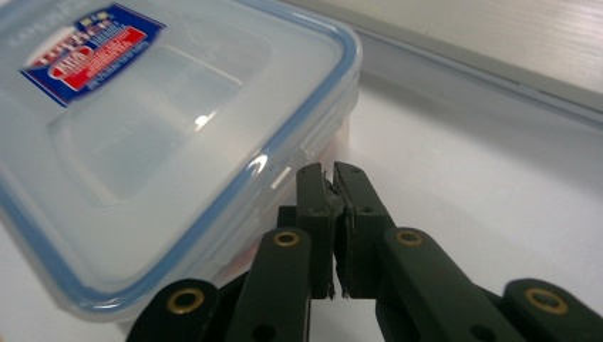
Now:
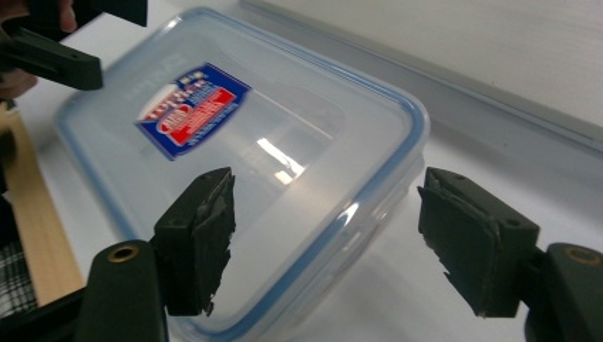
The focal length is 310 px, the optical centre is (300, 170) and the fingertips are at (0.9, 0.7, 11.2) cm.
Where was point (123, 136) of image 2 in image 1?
[4, 86]
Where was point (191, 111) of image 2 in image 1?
[91, 53]
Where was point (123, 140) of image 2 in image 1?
[3, 90]
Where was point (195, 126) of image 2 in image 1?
[96, 68]
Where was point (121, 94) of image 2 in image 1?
[5, 41]
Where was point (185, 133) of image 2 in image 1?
[84, 76]
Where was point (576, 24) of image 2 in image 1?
out of view
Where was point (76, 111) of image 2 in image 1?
out of view
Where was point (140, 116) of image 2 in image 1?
[27, 62]
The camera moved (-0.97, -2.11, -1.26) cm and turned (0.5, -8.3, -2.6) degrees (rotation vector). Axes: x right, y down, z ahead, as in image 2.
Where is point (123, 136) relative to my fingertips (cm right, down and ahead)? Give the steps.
Match in image 1: (4, 86)
Lens distortion: small
With the camera's turn undone = (4, 86) rotated by (-0.5, 8.3, 2.6) degrees = (84, 87)
Disparity in y = 87 - 136 = -49 px
Pixels from centre = 87 - 170 = -83 px
Depth = (focal length * move down - pixels from centre * move ahead) / disparity = (310 * (-2.11) - (-83) * (-1.26)) / (-49) = (-654.1 - 104.58) / (-49) = -758.68 / (-49) = 15.5 cm
Right of the camera ~ -9.0 cm
Down from the camera ~ -1.7 cm
From the fingertips = (right, down, depth) - fingertips = (-9.0, -1.7, 15.5) - (0.9, 0.7, 11.2) = (-9.9, -2.4, 4.3) cm
Between the fingers? no
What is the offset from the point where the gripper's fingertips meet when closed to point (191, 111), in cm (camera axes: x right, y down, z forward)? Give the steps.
Match in image 1: (91, 53)
Lens distortion: small
With the camera's turn undone = (91, 53) rotated by (-0.5, 8.3, 2.6) degrees = (156, 58)
Disparity in y = 58 - 111 = -53 px
Pixels from centre = 58 - 170 = -112 px
Depth = (focal length * move down - pixels from centre * move ahead) / disparity = (310 * (-2.11) - (-112) * (-1.26)) / (-53) = (-654.1 - 141.12) / (-53) = -795.22 / (-53) = 15.0 cm
Right of the camera = (x - centre x) * depth / focal length = (191 - 300) * 15.0 / 310 = -5.3 cm
Down from the camera = (y - centre y) * depth / focal length = (111 - 170) * 15.0 / 310 = -2.9 cm
From the fingertips = (right, down, depth) - fingertips = (-5.3, -2.9, 15.0) - (0.9, 0.7, 11.2) = (-6.2, -3.6, 3.8) cm
Between the fingers? no
